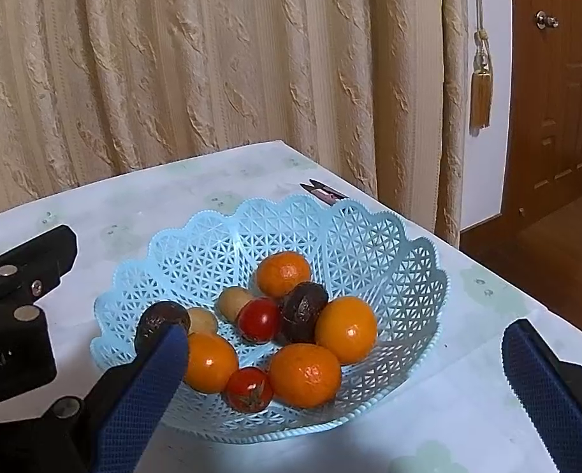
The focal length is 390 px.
Quick one: depth of point (x=97, y=162)? No need to be exact. -> 775 mm
Which is farther out, point (x=504, y=16) or the blue basket at (x=397, y=244)? -> Point (x=504, y=16)
For point (x=536, y=373) and point (x=88, y=101), whose distance to the camera is larger? -> Point (x=88, y=101)
Say the depth of point (x=389, y=284). No need to be exact. -> 260 mm
Need depth of point (x=538, y=217) from the camera. No need to be exact. -> 1627 mm
Say the depth of point (x=292, y=134). No need to be exact. -> 871 mm
I need the actual distance from the blue basket at (x=397, y=244) to point (x=504, y=16), not the on-screen one. No need to be exact. -> 1265 mm
